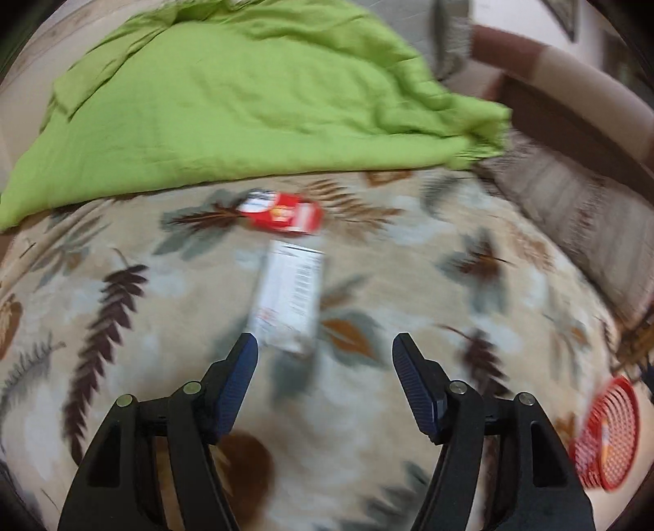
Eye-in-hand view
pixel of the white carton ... (288,301)
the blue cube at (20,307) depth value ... Not in view.
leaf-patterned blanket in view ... Yes.
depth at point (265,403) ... 0.17 m.
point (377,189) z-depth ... 0.39 m.
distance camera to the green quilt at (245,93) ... 0.35 m.
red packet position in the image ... (282,215)
